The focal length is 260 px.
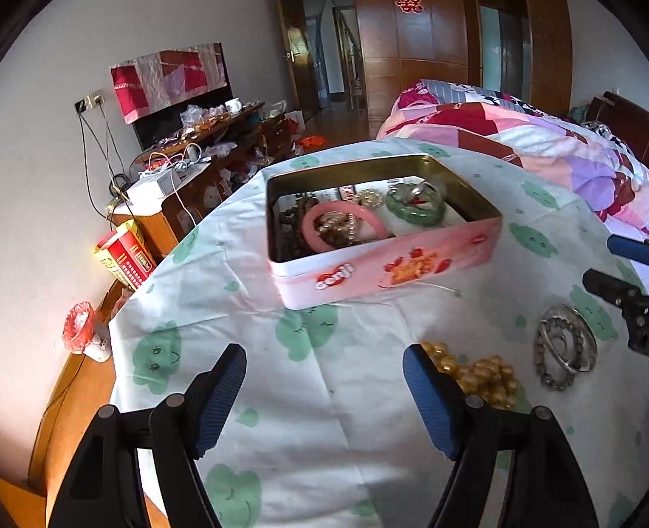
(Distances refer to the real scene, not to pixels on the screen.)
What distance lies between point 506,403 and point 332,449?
10.6 centimetres

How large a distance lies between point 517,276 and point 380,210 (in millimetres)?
159

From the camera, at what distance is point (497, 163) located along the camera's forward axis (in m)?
0.336

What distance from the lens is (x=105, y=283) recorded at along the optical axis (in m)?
1.021

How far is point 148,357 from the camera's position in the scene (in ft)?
0.498

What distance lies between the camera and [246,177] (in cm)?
154.6

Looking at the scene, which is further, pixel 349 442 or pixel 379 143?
pixel 379 143

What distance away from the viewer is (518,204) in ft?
0.869

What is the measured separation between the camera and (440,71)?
2.095m

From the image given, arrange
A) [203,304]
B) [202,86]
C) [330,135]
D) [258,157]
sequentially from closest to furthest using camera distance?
[203,304] → [202,86] → [258,157] → [330,135]

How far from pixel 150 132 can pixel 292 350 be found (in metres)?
1.496

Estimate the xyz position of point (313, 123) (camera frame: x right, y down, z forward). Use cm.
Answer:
(-13.6, -180.6, 301.5)

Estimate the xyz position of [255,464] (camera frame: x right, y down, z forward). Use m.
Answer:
(-0.038, 0.107, 0.107)

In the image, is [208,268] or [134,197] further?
[134,197]

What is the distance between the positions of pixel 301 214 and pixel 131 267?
3.745 ft

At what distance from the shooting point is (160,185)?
2.808 ft

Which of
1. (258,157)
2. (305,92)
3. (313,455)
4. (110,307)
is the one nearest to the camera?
(313,455)

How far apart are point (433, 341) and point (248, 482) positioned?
0.146 m

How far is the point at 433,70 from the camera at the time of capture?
2120 millimetres

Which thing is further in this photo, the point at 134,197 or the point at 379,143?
the point at 134,197

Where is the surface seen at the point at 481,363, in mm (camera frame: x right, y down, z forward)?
(101, 62, 137)

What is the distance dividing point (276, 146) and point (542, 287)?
6.416 feet

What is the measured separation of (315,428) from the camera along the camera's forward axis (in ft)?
0.416
